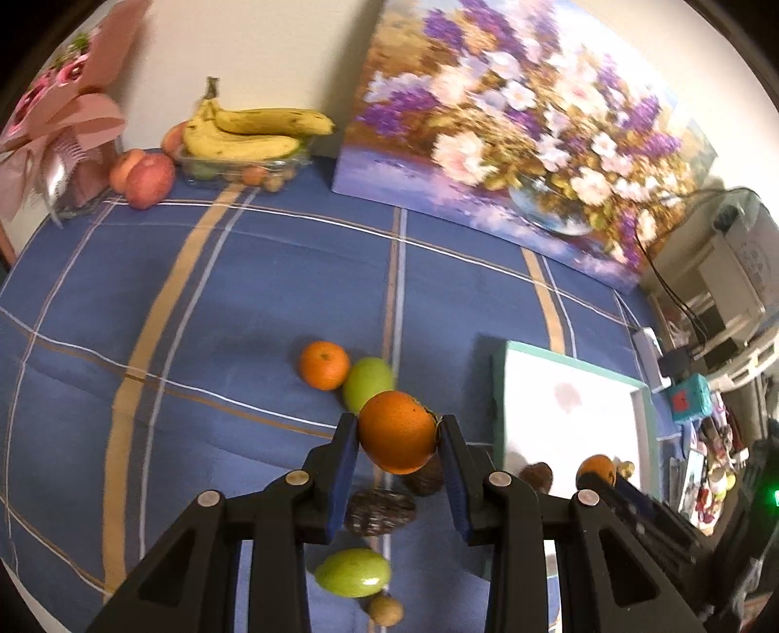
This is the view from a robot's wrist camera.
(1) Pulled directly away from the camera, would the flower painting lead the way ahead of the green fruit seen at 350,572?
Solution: yes
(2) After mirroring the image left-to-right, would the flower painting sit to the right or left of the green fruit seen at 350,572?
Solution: left
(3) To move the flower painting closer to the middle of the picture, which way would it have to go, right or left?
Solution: left
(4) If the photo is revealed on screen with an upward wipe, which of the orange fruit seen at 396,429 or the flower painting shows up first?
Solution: the orange fruit
